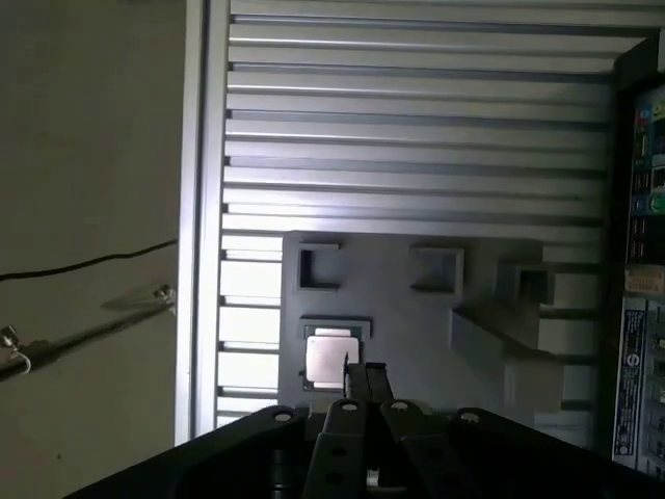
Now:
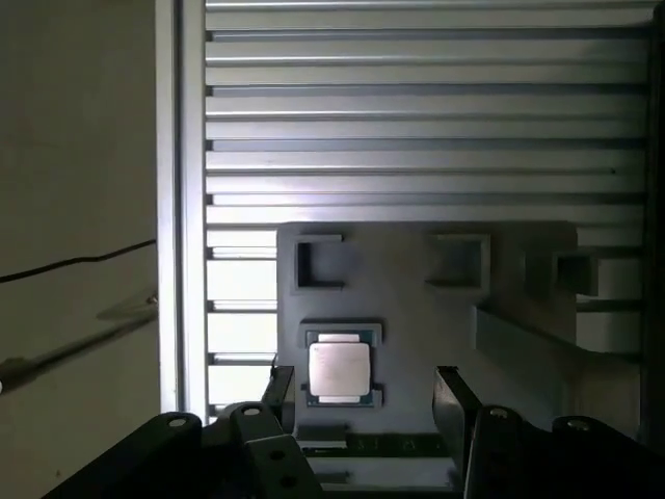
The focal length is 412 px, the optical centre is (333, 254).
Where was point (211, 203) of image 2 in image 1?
[227, 211]
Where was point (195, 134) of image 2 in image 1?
[216, 149]
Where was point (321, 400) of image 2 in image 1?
[315, 385]
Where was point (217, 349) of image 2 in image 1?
[227, 338]
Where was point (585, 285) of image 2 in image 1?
[544, 295]
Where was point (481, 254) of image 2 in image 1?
[457, 266]
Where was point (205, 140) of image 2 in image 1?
[223, 156]
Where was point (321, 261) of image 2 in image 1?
[320, 265]
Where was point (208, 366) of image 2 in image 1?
[218, 352]
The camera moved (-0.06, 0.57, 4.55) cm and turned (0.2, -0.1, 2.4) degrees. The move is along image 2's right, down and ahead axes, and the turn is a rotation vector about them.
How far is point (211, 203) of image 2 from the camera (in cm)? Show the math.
In image 1: (227, 211)
Lens distortion: small
With the camera's turn undone = (227, 211) rotated by (-0.2, 0.1, -2.4) degrees = (226, 217)
Disparity in x = 226 - 211 = 15 px
Pixels from centre = 226 - 333 = -107 px
Depth = (focal length * move right - pixels from centre * move ahead) / disparity = (412 * (-0.06) - (-107) * 4.55) / 15 = (-24.72 - (-486.85)) / 15 = 462.13 / 15 = 30.8 cm
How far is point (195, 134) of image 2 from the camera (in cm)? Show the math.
In image 1: (216, 149)
Lens distortion: small
With the camera's turn undone = (216, 149) rotated by (-0.2, 0.1, -2.4) degrees = (213, 156)
Disparity in y = 156 - 134 = 22 px
Pixels from centre = 156 - 254 = -98 px
Depth = (focal length * move down - pixels from centre * move ahead) / disparity = (412 * 0.57 - (-98) * 4.55) / 22 = (234.84 - (-445.9)) / 22 = 680.74 / 22 = 30.9 cm
